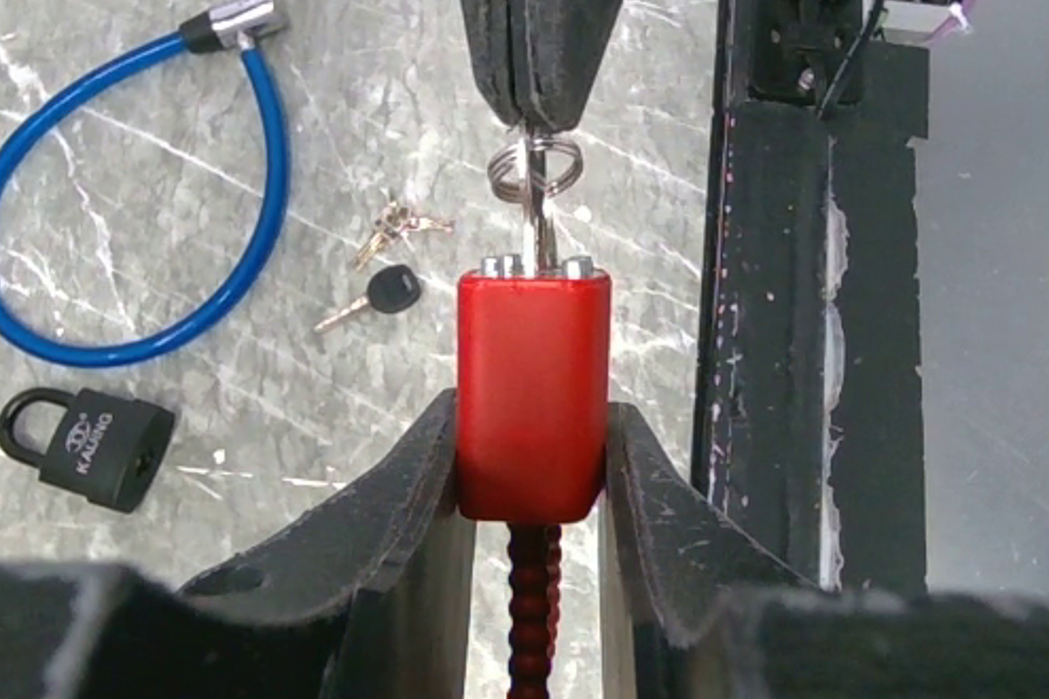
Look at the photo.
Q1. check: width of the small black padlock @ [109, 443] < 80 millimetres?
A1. Yes

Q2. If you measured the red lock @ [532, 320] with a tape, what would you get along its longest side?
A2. 30 millimetres

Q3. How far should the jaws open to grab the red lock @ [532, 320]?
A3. 18 millimetres

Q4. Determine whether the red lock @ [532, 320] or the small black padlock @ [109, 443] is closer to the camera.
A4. The red lock

